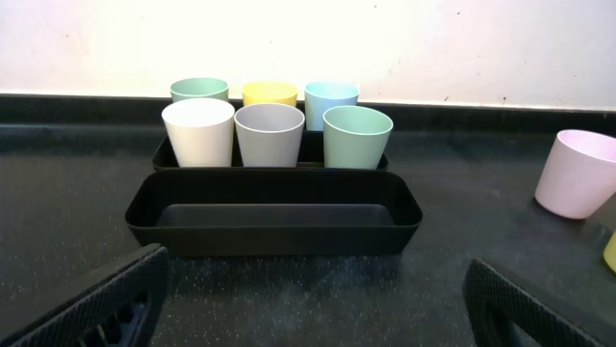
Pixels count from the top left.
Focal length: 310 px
Next, the distance between the pink cup at [577, 173] and the empty black tray at [271, 214]. I need it in mm.
325
What is the longest measurement of the empty black tray at [271, 214] in mm?
262
Camera-to-empty black tray at [271, 214] range in mm?
333
